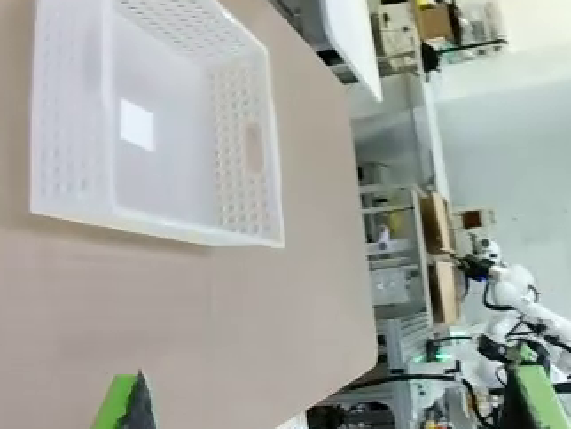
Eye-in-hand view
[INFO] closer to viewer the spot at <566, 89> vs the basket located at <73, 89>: the basket located at <73, 89>
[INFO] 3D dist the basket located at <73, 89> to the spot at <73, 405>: 8 inches
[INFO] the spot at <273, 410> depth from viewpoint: 27 inches
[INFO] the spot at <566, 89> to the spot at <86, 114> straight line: 171 inches
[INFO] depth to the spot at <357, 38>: 66 inches
